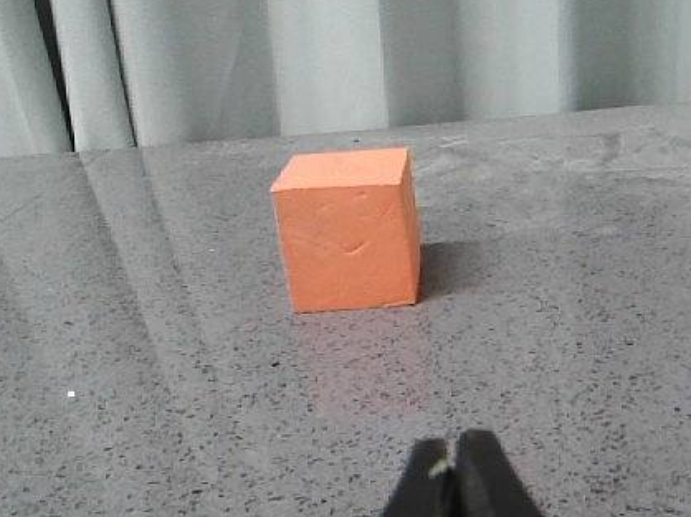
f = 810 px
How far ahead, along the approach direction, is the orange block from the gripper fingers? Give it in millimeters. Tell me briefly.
About 257mm along the axis.
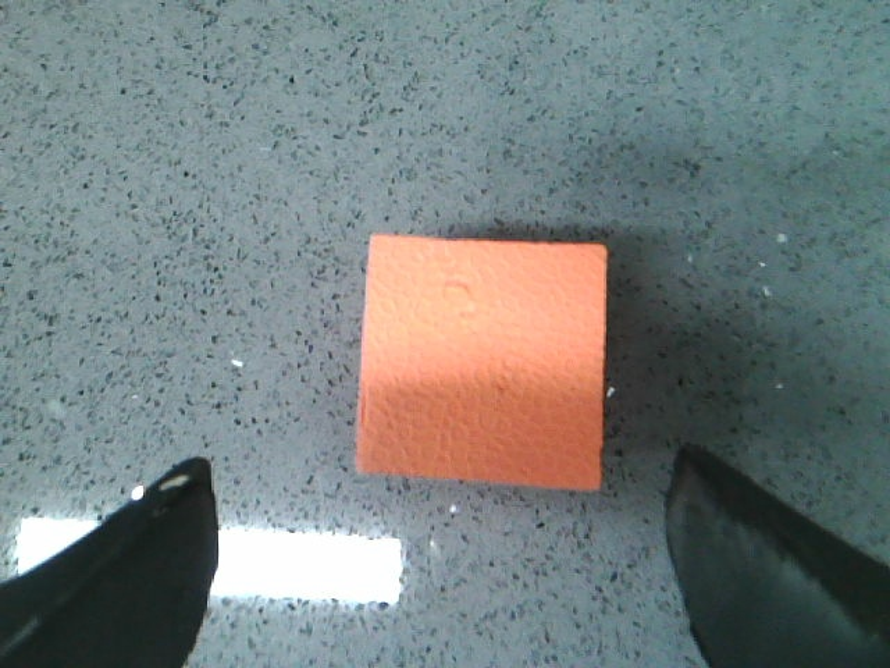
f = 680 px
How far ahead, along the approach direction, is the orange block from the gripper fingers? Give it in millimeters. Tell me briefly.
About 60mm along the axis.
